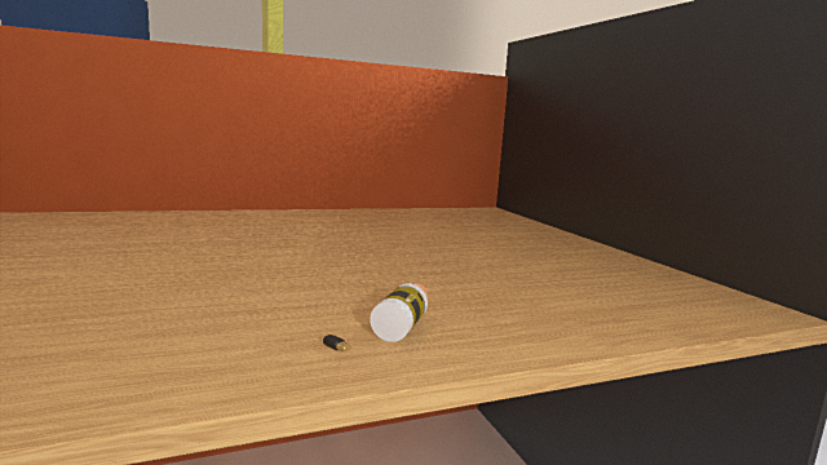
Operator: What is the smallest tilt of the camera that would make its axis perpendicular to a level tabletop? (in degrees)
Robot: 77
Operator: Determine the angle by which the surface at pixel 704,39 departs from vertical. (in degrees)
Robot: 0
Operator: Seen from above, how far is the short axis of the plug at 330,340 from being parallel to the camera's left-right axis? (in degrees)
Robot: 53
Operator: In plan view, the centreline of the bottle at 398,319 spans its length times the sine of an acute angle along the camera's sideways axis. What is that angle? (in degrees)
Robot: 17
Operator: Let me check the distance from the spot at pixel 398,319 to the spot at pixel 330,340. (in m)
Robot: 0.084
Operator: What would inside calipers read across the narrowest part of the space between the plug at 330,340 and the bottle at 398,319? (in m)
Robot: 0.041
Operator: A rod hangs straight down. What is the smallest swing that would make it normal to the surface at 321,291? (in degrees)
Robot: 0
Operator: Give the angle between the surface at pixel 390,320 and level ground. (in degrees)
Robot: 90
